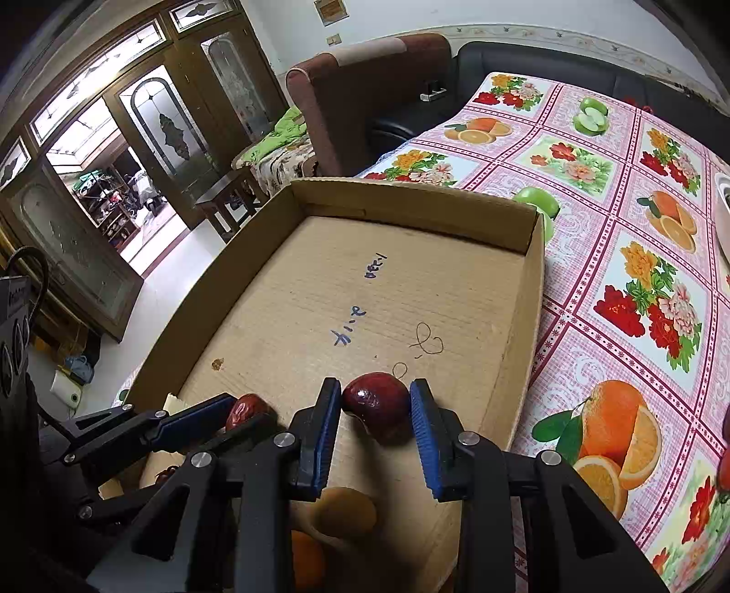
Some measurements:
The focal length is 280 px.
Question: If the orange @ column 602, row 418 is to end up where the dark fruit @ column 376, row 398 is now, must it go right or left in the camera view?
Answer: left

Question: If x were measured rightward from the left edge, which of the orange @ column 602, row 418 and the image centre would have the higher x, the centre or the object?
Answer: the object

